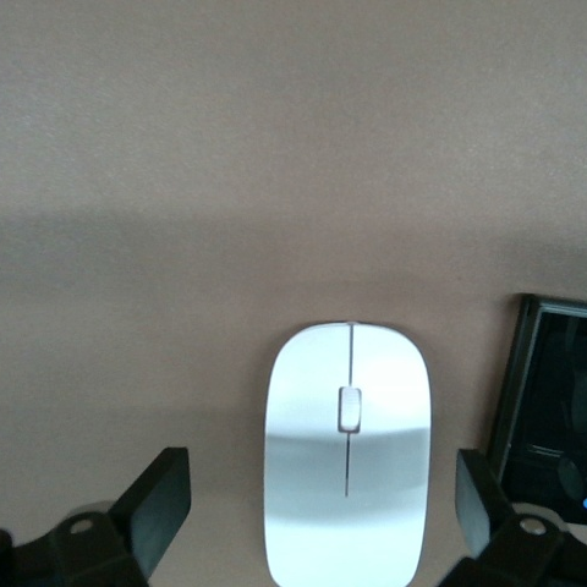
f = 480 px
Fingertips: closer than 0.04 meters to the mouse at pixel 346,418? Yes
